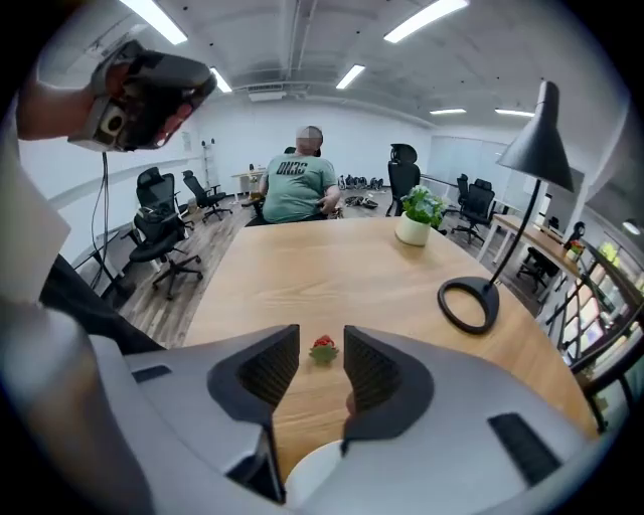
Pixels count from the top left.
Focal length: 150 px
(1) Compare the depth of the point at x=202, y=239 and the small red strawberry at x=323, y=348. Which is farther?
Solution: The farther one is the point at x=202, y=239.
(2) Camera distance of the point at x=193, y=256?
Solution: 1.46 m.
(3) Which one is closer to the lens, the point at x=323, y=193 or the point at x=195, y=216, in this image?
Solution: Should be the point at x=323, y=193.
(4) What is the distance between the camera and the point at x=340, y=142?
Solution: It's 4.08 m away.
